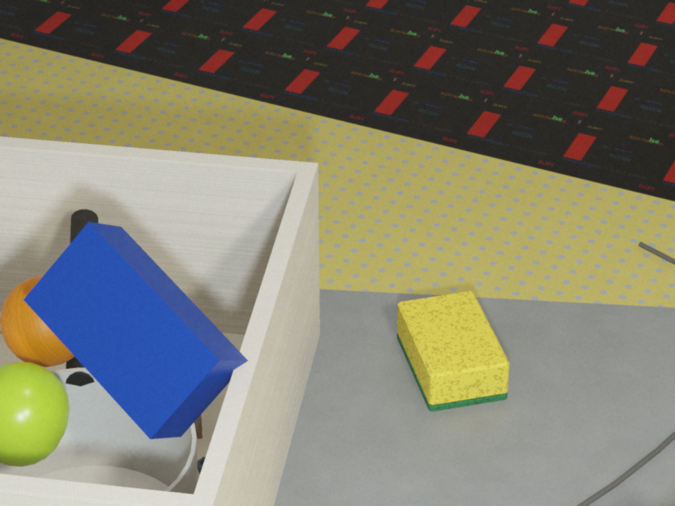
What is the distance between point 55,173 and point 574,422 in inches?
17.96

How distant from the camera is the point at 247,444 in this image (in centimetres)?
128.0

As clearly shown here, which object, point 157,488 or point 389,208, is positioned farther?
point 389,208

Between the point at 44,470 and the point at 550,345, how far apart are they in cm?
43.0

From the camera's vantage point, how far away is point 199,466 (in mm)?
1442

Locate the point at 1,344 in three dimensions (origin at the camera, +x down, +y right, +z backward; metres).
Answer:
(0.076, -0.277, -1.576)

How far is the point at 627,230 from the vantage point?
171.4 cm

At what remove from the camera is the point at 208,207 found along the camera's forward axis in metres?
1.516

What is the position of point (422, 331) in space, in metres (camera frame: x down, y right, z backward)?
(0.063, 0.068, -1.532)

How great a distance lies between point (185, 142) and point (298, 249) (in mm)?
436

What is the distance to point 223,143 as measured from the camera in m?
1.835

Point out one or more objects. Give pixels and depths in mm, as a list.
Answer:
- block [134,330]: 1270 mm

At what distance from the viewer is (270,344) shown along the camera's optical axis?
133.9 cm

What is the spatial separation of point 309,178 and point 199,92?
466mm

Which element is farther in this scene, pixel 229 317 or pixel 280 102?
pixel 280 102

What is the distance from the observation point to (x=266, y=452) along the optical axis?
4.472 ft

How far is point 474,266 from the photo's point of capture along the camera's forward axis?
5.477ft
